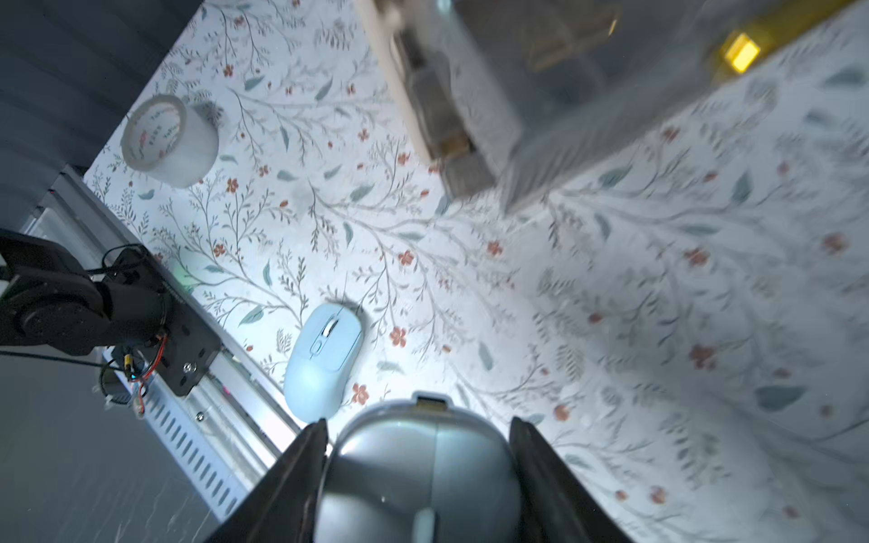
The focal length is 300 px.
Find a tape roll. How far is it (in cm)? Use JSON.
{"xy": [169, 139], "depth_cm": 38.4}
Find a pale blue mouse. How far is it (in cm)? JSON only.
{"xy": [324, 361], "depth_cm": 27.6}
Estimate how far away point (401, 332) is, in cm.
29.7
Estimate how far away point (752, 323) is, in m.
0.23
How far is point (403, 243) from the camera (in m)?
0.31
